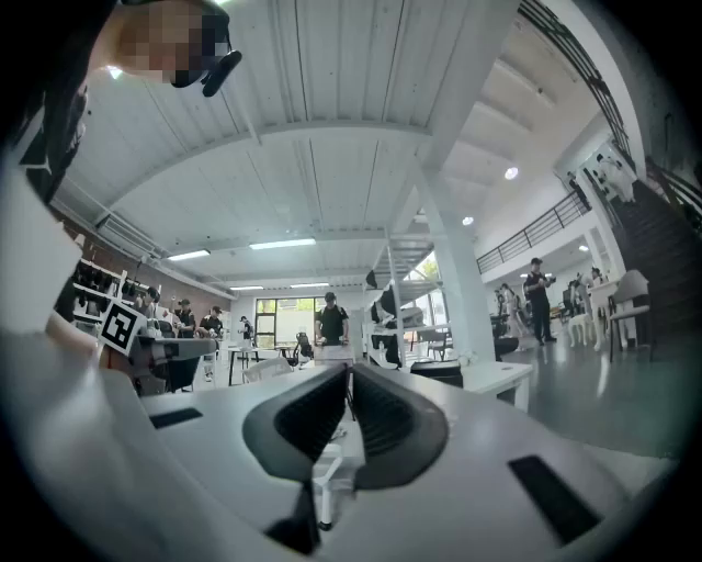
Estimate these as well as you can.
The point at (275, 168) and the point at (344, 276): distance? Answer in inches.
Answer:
about 139.8 inches
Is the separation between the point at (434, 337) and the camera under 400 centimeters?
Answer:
yes
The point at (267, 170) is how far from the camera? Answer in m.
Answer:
about 1.721 meters
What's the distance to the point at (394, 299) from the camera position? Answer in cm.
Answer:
about 138.0 centimeters
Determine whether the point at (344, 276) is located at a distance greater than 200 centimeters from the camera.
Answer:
yes
